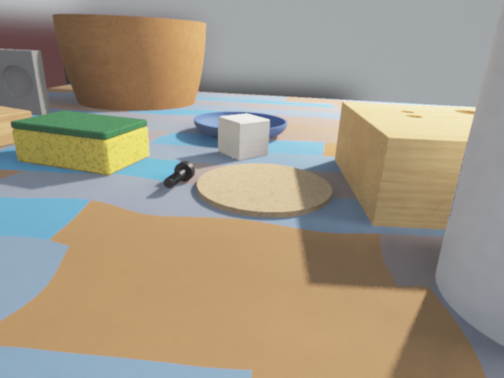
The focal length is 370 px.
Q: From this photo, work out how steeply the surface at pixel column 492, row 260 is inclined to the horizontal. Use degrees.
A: 89
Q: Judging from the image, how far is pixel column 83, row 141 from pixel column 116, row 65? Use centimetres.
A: 27.4
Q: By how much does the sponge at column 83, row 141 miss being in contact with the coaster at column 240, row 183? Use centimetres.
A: 6.9
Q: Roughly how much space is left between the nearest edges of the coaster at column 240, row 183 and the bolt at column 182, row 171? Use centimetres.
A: 0.5
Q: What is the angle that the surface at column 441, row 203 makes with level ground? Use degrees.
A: 90
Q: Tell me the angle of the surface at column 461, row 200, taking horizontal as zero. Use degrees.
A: 89
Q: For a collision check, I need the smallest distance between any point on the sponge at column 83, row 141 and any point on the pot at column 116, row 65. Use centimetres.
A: 19.0
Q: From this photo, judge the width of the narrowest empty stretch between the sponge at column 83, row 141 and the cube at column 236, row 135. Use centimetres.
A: 6.6
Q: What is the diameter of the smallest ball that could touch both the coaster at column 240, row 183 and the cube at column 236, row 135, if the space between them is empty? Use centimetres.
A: 2.1
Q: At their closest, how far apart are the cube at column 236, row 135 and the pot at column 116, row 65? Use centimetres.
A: 22.7
